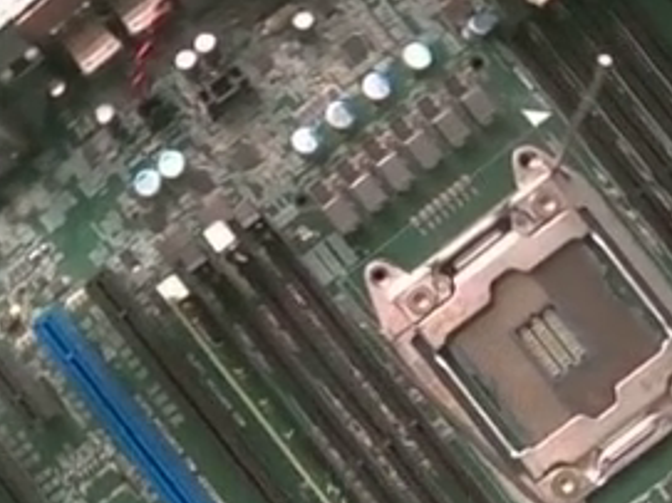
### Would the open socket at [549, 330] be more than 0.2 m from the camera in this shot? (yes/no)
Yes.

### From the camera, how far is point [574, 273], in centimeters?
Around 29.7 cm.

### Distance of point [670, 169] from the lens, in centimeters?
Around 29.5 cm.

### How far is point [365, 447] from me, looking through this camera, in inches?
Around 11.8 in.

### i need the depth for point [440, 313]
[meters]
Around 0.294 m.

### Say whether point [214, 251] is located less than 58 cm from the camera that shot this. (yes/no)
Yes.

